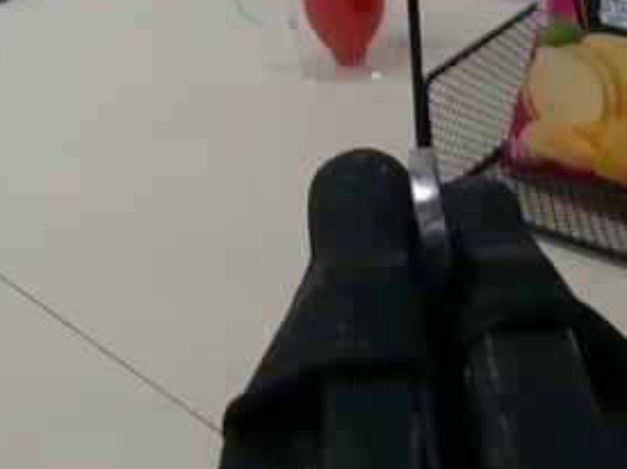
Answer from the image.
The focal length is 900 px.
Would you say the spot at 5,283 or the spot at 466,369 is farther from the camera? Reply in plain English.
As for the spot at 5,283 and the spot at 466,369, the farther away is the spot at 5,283.
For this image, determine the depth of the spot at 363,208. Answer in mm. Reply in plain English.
The spot at 363,208 lies at roughly 89 millimetres from the camera.
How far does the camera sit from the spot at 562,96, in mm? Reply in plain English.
Judging by eye, the spot at 562,96 is 356 millimetres from the camera.
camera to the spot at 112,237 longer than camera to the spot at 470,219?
yes
